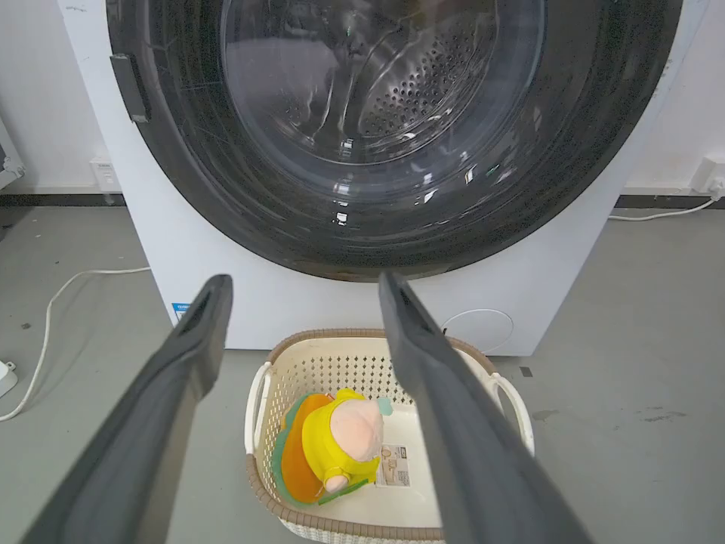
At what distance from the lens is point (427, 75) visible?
39.8 cm

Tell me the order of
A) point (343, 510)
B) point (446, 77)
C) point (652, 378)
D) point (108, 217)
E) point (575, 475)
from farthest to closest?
1. point (108, 217)
2. point (652, 378)
3. point (575, 475)
4. point (343, 510)
5. point (446, 77)

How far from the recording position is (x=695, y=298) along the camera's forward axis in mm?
836

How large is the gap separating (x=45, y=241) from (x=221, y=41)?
0.93 meters

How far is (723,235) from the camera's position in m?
1.02

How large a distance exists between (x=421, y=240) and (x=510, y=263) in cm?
15.3

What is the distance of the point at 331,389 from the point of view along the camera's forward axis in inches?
22.04

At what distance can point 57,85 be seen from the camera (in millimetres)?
807

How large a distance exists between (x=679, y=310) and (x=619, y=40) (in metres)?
0.70

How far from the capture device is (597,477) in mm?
544

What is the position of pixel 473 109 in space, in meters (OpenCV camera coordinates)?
(0.123, -0.183, 0.426)

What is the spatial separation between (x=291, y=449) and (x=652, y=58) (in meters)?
0.54

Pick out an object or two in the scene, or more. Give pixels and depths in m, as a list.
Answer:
- washing machine door [379,137]: 0.436 m

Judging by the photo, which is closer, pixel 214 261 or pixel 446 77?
pixel 446 77

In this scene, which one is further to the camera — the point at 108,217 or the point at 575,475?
the point at 108,217

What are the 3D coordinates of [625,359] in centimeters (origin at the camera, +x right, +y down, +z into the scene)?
(46.4, 15.5, 70.6)

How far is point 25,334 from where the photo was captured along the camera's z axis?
654 millimetres

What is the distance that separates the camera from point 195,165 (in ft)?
1.22
